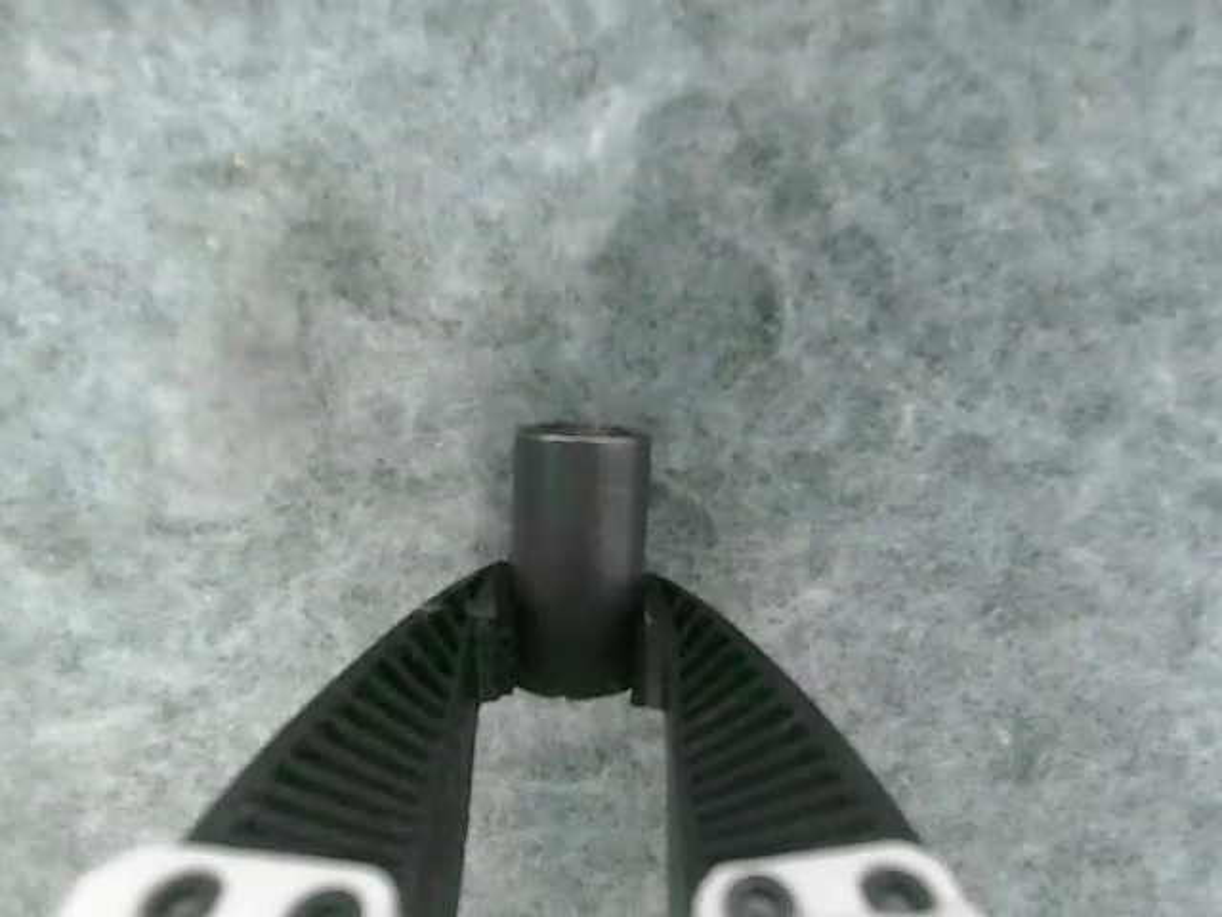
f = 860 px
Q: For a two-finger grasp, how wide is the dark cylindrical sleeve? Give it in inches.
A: 0.7 inches
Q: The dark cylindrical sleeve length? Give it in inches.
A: 1.5 inches
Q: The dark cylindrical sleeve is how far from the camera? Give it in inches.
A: 4.5 inches
